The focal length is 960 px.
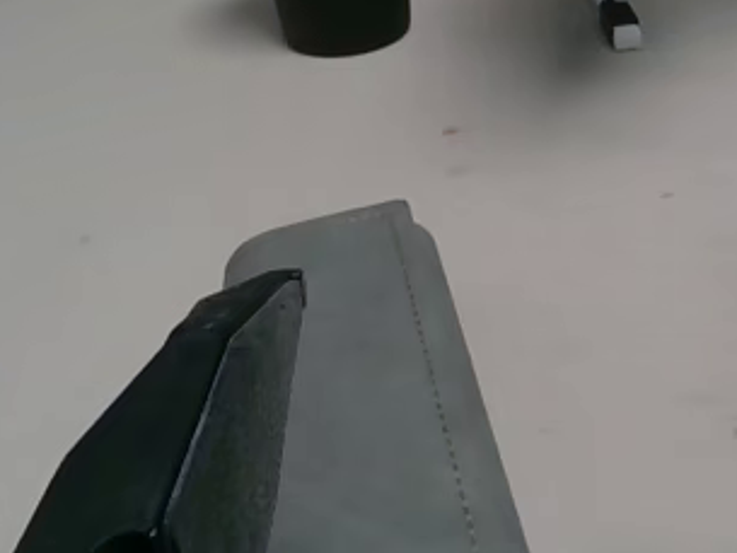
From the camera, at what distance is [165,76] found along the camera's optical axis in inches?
16.94

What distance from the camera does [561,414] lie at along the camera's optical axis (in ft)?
0.76

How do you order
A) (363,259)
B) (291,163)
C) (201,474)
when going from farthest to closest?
(291,163)
(363,259)
(201,474)

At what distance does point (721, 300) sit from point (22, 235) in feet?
0.76

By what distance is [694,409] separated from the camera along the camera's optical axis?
226mm

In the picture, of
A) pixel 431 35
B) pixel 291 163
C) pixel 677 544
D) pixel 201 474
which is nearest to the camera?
pixel 201 474

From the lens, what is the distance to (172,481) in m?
0.08

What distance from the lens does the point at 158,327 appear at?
285mm

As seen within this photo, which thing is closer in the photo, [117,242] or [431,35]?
[117,242]

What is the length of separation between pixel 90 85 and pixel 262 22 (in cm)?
8.9

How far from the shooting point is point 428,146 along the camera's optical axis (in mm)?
347

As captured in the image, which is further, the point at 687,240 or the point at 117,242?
the point at 117,242

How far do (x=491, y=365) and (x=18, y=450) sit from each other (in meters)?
0.12

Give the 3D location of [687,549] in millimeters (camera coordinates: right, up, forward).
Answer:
(67, -57, 197)

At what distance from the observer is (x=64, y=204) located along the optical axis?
0.35 meters

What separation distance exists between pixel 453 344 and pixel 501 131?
0.14 metres

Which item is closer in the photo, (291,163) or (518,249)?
(518,249)

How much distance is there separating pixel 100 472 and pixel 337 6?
35.0 cm

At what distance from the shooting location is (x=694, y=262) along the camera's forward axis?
0.888 feet

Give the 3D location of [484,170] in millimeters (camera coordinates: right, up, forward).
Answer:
(41, 37, 328)

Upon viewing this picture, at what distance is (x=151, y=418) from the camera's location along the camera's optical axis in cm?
8.8

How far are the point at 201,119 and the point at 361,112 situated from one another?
0.07m

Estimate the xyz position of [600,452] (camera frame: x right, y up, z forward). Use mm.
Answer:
(54, -41, 221)
